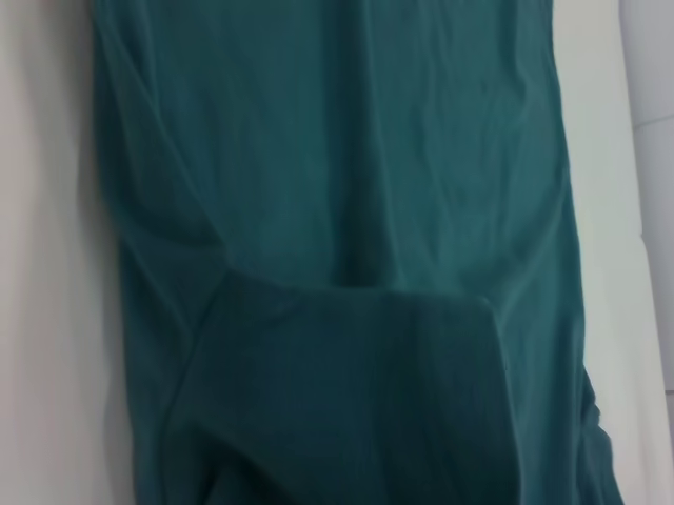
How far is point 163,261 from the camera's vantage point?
198 millimetres

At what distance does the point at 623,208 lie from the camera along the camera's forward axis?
2.577 feet

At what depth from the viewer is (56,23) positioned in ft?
0.635

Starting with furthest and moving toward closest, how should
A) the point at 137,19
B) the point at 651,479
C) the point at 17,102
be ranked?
the point at 651,479 → the point at 137,19 → the point at 17,102

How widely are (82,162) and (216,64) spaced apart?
0.072m

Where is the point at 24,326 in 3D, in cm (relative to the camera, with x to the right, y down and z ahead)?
(-8.1, 1.8, 17.1)

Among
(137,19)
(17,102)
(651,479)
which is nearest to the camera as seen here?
(17,102)

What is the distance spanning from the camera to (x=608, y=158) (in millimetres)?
759

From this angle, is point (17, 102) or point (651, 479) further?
point (651, 479)

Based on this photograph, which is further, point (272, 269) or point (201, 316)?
point (272, 269)

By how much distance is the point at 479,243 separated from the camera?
0.406 meters

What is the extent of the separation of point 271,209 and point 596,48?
69.7 cm

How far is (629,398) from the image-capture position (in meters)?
0.653

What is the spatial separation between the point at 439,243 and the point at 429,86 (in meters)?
0.100

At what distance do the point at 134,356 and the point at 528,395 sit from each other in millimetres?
315

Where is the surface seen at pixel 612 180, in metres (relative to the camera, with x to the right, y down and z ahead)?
(0.330, -0.090, 0.756)

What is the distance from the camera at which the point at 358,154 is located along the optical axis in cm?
29.5

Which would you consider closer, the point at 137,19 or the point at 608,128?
the point at 137,19

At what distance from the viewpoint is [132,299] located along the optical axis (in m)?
0.188

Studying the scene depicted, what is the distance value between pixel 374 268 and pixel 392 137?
0.091 m

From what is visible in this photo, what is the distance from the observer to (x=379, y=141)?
0.301 meters

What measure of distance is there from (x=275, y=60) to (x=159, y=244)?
0.112 m

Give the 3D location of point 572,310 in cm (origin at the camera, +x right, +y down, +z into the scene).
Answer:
(19.5, 4.3, 51.9)
